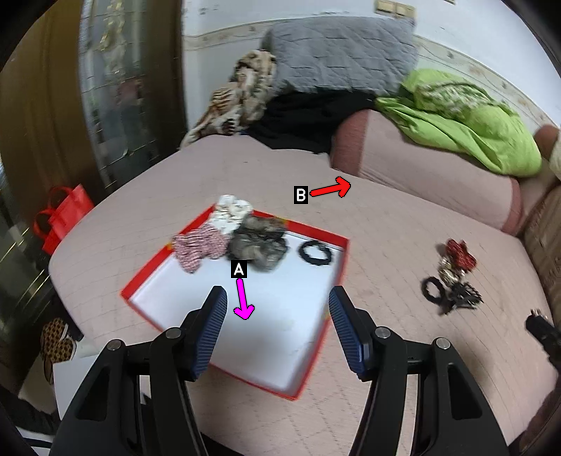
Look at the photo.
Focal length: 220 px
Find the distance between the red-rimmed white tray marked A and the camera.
~262 mm.

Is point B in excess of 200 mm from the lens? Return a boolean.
True

